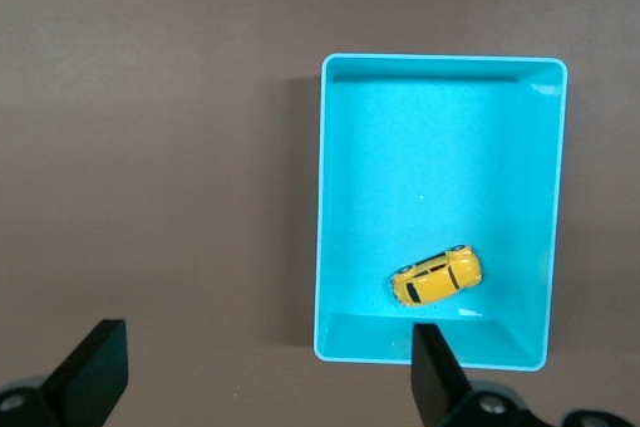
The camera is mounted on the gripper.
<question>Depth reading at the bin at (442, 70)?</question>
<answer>549 mm</answer>
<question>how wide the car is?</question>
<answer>48 mm</answer>
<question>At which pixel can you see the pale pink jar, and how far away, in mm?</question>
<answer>no pale pink jar visible</answer>
